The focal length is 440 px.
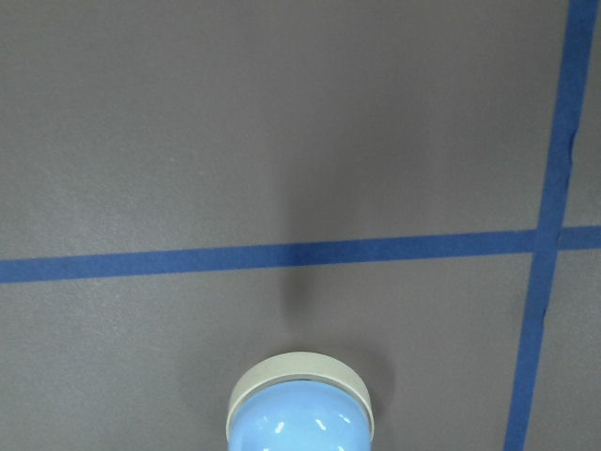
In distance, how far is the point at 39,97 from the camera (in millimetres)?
162

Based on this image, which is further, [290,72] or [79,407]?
[79,407]

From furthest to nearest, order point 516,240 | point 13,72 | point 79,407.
1. point 79,407
2. point 516,240
3. point 13,72

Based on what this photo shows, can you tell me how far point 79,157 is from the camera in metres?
0.170

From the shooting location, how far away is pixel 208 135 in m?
0.168

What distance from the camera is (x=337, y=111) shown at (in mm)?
166

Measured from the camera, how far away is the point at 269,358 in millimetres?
204

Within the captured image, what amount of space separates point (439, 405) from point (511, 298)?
6.6cm

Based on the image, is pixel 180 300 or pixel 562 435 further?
pixel 562 435

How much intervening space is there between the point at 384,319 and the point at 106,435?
0.509ft

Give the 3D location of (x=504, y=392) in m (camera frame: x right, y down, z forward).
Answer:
(0.102, 0.082, 0.217)

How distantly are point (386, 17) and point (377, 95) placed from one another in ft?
0.087

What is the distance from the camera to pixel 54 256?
0.186 m

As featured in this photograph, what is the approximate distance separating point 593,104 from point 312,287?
0.133 m

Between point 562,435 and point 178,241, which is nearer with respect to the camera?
point 178,241

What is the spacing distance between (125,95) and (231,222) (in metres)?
0.063

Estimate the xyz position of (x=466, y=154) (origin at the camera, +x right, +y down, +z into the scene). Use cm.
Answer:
(6.6, -2.9, 17.3)

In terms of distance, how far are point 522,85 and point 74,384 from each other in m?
0.238

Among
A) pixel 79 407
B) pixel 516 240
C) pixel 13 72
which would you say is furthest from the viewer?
pixel 79 407

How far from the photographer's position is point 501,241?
0.186 meters

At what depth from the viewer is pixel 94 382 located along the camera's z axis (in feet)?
0.693

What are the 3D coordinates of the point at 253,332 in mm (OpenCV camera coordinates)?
(-22, 48, 202)

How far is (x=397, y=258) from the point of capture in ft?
0.619
